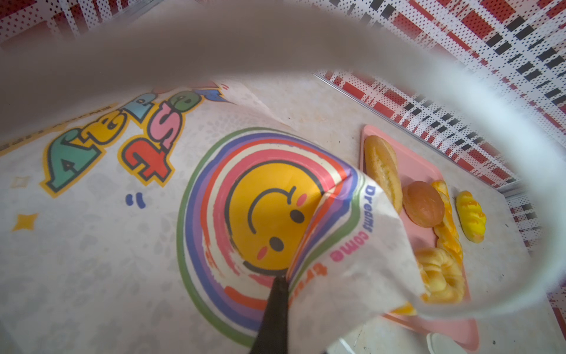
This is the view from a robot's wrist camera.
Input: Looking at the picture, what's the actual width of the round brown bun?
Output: 7.8 cm.
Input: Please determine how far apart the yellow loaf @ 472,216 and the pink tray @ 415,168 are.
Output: 16.5 cm.
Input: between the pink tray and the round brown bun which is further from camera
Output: The pink tray.
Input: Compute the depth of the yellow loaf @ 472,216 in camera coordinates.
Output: 48.4 cm.
